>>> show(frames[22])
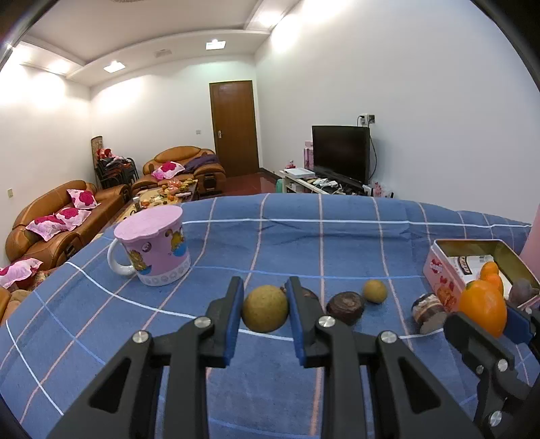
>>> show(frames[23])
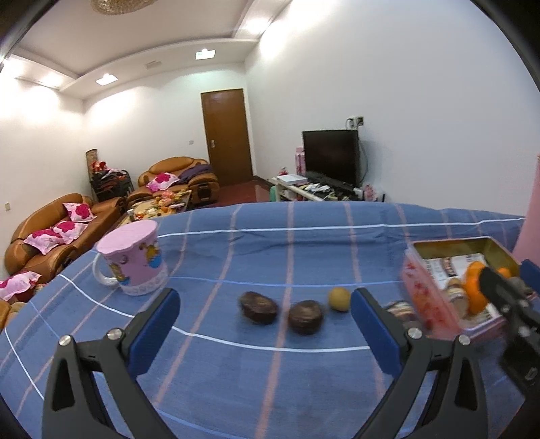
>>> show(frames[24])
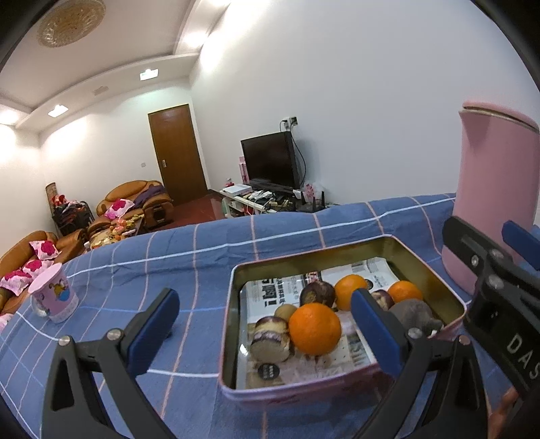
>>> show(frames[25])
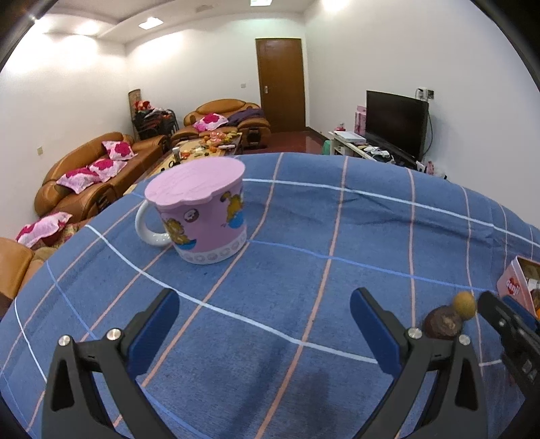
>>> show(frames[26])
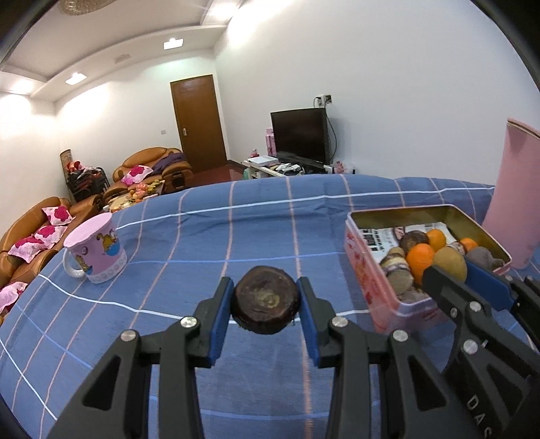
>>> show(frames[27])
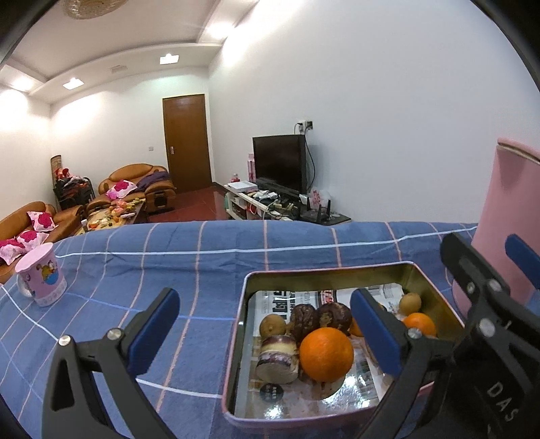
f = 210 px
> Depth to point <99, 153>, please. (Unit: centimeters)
289.5 cm
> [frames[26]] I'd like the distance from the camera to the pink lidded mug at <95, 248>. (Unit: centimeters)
22.7 cm
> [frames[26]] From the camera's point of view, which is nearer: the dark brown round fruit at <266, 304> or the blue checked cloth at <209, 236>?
The dark brown round fruit
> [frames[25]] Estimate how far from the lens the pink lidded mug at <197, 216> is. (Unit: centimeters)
16.7 cm
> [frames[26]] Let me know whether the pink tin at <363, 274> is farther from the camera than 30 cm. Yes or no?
No
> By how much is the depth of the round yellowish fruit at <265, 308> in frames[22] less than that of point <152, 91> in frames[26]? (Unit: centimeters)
285.7 cm
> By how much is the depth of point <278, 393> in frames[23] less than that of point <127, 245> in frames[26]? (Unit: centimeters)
19.9 cm
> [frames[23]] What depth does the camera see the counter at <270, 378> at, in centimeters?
14.2 cm
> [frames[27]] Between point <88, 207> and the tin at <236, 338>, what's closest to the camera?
The tin at <236, 338>
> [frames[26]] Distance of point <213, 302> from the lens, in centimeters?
9.3 cm
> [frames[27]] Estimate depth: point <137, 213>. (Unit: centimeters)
169.1 cm
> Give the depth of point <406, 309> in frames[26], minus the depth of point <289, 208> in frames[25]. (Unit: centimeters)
-13.5 cm
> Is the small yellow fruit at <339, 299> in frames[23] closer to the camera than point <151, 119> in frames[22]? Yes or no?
Yes
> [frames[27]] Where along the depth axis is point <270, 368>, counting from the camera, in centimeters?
12.9 cm
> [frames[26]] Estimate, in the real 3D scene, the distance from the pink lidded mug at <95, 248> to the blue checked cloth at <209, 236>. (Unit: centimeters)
18.3 cm
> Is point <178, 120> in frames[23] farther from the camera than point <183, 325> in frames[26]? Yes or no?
Yes
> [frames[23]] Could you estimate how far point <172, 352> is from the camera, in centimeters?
16.5 cm
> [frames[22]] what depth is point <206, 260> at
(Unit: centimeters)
29.6 cm
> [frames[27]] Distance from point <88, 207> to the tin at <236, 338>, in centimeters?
355.0 cm
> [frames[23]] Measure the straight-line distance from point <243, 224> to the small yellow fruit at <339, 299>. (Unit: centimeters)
18.7 cm
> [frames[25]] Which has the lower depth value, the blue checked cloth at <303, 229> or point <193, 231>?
Point <193, 231>
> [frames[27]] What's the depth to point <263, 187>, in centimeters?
199.8 cm
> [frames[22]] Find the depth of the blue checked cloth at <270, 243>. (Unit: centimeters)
30.2 cm
